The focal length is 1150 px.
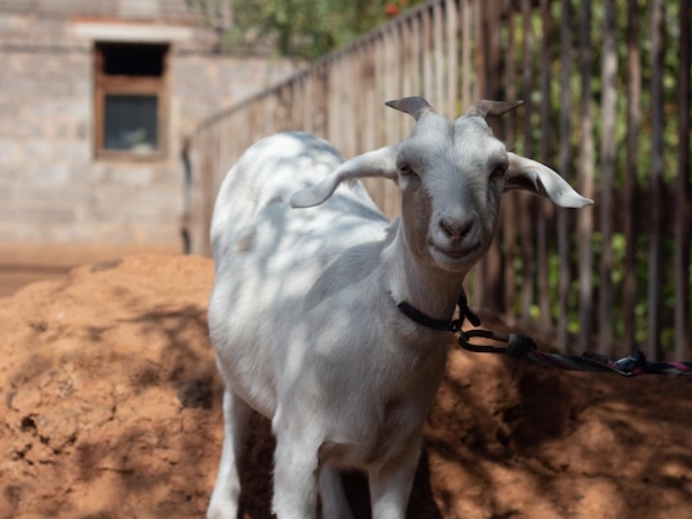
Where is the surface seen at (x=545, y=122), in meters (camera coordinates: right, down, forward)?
(1.04, -0.71, 6.01)

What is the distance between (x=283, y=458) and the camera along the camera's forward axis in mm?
3358

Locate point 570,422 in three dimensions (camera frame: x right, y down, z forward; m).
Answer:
(0.89, 0.65, 4.60)

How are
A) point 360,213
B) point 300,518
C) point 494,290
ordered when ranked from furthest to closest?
point 494,290 → point 360,213 → point 300,518

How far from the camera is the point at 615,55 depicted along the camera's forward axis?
5.58 metres

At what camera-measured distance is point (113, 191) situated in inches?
525

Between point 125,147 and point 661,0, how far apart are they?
935 centimetres

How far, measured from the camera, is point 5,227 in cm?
1301

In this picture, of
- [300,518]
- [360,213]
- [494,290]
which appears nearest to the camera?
[300,518]

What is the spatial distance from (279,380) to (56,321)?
1.77m

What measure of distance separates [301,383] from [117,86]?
10801mm

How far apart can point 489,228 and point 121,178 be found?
11.0m

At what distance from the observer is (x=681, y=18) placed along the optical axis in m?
5.11

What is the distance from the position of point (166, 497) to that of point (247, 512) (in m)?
0.30

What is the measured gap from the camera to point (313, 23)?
11.7 m

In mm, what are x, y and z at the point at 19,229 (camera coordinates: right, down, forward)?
(-3708, -339, 13062)

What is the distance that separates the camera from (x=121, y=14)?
521 inches

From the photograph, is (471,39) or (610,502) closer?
(610,502)

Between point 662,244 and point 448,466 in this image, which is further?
point 662,244

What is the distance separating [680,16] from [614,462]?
2.05 meters

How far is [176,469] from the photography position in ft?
14.1

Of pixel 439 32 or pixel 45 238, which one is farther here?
pixel 45 238

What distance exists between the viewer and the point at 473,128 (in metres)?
3.01
